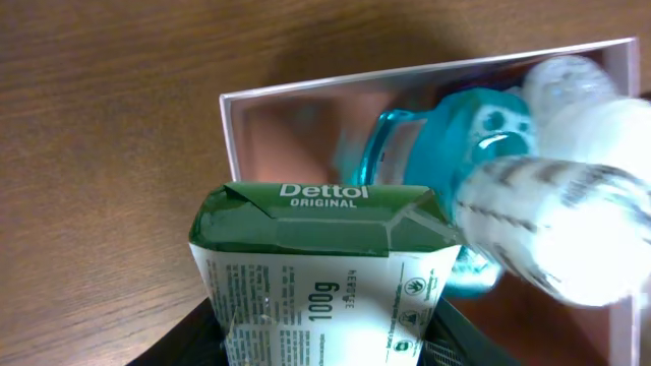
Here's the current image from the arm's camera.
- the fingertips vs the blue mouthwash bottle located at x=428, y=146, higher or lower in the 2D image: lower
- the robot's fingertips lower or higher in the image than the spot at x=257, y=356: higher
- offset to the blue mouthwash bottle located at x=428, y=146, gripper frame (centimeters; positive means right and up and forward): +3.8, +3.1, +4.5
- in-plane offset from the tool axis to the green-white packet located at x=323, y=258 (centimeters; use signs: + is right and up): +0.0, +3.3
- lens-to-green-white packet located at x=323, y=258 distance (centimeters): 6.1
